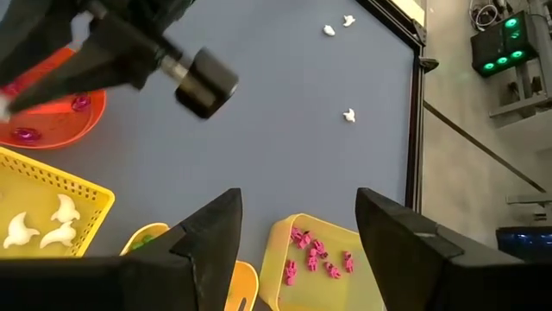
Q1. what's the forward distance to the yellow basket located at (33, 181) from the fingertips along the gripper's pointing direction
In inches, please. Leave out the unit.
A1. 6.5

Q2. is the yellow tray located at (244, 283) left of the jaws
Yes or no?
A2. yes

Q3. How much do I need to move up or down, in my own frame, to center the gripper on the yellow tray located at (244, 283)? In inches, please. Leave out the unit. Positive means down.
A3. +8.3

Q4. Am I to the right of the yellow basket located at (33, 181), meaning I should slide left? Yes or no?
A4. yes

Q5. Determine the left-right offset of the orange bowl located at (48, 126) from the fingertips. In inches, please. Leave out the unit. Use signs: + is right.
A5. -10.4

